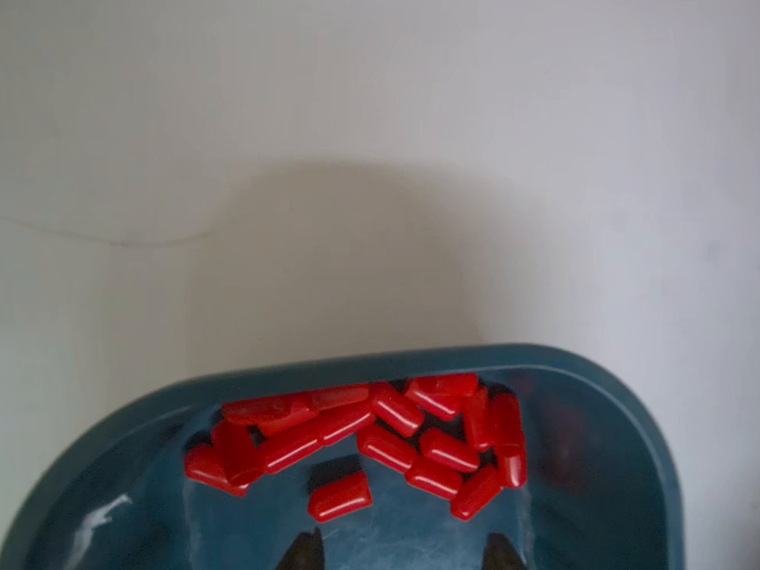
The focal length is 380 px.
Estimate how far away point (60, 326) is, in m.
0.133
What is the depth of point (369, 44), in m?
0.150
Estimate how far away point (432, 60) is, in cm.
15.5
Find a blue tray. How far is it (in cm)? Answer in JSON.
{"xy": [137, 560], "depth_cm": 11.7}
